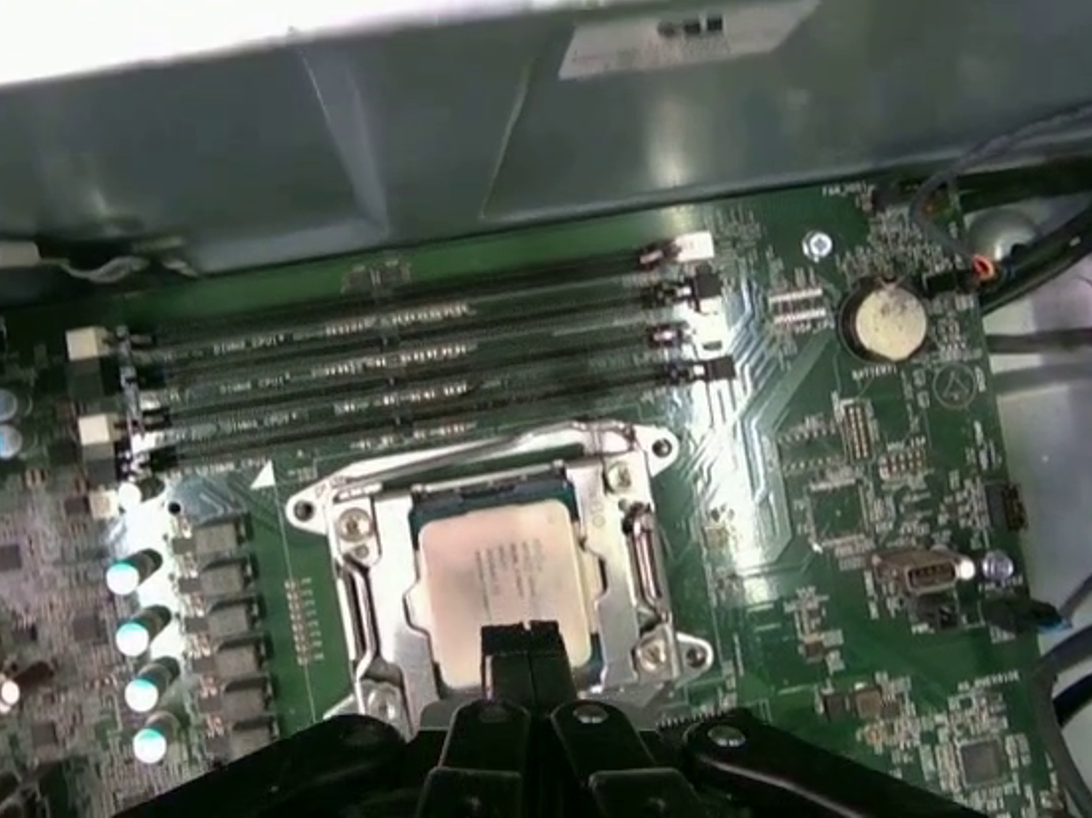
<question>Which side edge of the image, left or right, would the coin battery at (882, 319) reach if pushed sideways along the longest route out?</question>
<answer>left</answer>
<question>Was the camera aimed too far right to have the coin battery at (882, 319) centred?</question>
<answer>no</answer>
